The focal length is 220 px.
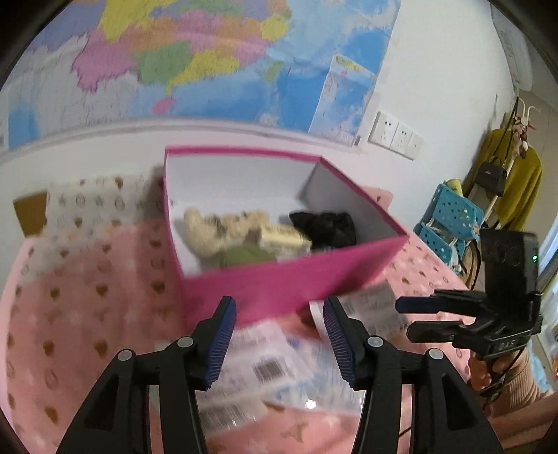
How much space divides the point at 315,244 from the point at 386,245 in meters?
0.107

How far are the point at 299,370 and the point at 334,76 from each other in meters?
0.470

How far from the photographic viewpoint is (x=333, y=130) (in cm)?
40.3

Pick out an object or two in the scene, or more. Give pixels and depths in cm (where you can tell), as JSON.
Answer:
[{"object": "pink box", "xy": [279, 286], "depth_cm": 18.1}, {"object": "cream plush toy", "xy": [223, 230], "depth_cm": 27.3}, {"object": "heart-print pink spread", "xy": [87, 297]}, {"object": "tan card", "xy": [282, 234], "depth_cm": 29.9}, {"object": "yellow garment", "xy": [515, 188]}, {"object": "green plush", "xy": [243, 254], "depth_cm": 22.2}]

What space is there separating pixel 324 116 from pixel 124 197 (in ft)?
1.317

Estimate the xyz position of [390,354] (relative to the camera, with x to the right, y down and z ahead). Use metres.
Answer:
(0.042, 0.041, 0.066)

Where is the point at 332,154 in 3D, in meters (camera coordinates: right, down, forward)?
(0.120, -0.205, 0.447)

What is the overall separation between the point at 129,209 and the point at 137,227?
0.159 feet

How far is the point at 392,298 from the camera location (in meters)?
0.252

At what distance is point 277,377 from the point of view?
16.2 centimetres

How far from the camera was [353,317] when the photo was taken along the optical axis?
234 mm

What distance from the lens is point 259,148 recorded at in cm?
33.8

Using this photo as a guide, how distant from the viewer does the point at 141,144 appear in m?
0.271

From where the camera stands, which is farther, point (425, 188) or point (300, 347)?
point (425, 188)

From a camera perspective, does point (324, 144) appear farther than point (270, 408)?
Yes

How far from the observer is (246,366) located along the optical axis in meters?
0.167

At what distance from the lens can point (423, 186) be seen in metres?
0.697
